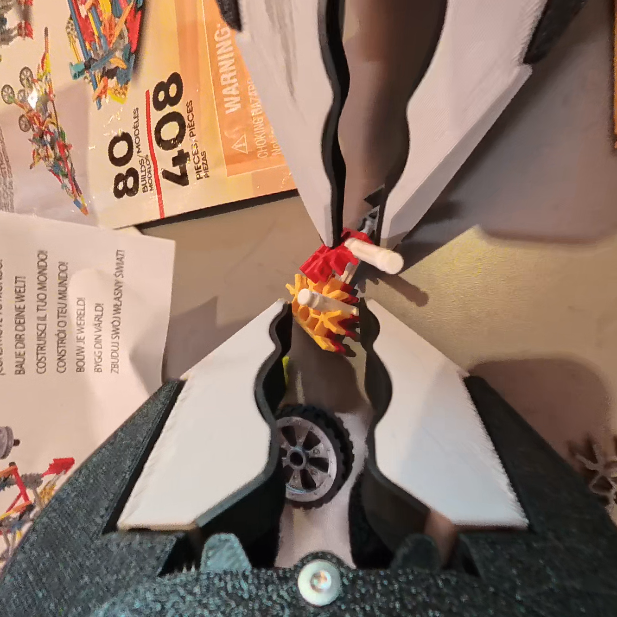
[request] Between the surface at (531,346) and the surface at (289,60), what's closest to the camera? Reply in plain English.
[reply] From the camera's viewpoint, the closer of the surface at (531,346) and the surface at (289,60) is the surface at (289,60).
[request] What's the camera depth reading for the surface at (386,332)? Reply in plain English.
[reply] The distance between the lens and the surface at (386,332) is 110mm.
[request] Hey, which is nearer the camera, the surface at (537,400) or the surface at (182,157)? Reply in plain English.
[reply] Between the surface at (537,400) and the surface at (182,157), the lens is nearest to the surface at (537,400).
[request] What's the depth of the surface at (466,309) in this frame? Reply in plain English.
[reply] The distance between the camera and the surface at (466,309) comes out to 137mm.
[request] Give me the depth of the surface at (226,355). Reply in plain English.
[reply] As far as I can tell, the surface at (226,355) is 103mm from the camera.
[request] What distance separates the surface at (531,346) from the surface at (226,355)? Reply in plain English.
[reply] A string stretched from the surface at (531,346) to the surface at (226,355) would measure 105mm.
